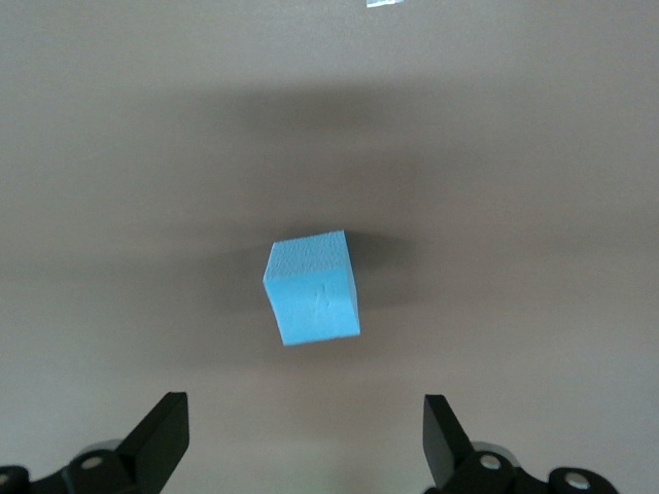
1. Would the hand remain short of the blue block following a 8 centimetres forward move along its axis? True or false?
True.
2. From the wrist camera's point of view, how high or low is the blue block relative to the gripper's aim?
3 centimetres up.
